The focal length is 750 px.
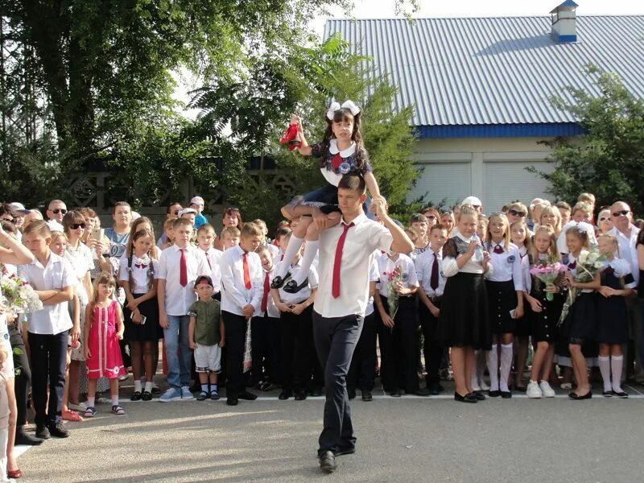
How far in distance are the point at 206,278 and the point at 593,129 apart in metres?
11.7

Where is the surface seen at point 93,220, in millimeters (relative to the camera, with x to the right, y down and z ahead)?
(-2774, -250, 9164)

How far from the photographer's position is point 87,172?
18.7 m

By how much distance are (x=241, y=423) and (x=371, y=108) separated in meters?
11.1

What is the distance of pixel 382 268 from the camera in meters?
8.79

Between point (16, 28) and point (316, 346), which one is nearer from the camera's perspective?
point (316, 346)

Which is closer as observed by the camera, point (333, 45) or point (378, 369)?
point (378, 369)

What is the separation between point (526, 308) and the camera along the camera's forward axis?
862 cm

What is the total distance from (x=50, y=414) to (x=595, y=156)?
45.6 feet

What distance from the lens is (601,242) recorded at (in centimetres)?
861

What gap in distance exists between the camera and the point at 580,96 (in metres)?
17.5

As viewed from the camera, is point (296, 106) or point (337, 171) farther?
point (296, 106)

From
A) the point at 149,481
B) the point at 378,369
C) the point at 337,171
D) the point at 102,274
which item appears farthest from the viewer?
the point at 378,369

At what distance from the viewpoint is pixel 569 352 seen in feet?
28.0

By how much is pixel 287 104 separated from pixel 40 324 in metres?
12.5

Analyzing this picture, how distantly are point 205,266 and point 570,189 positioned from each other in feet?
36.5

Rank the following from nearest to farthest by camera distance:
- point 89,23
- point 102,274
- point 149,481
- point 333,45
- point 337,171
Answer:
1. point 149,481
2. point 337,171
3. point 102,274
4. point 89,23
5. point 333,45

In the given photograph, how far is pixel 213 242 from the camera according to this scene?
10.1 metres

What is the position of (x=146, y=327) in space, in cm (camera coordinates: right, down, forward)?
(-196, 96, 840)

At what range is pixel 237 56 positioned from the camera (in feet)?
58.2

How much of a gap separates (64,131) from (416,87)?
33.2ft

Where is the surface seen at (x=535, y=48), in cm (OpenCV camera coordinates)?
(710, -640, 2503)

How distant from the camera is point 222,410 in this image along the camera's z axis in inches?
302
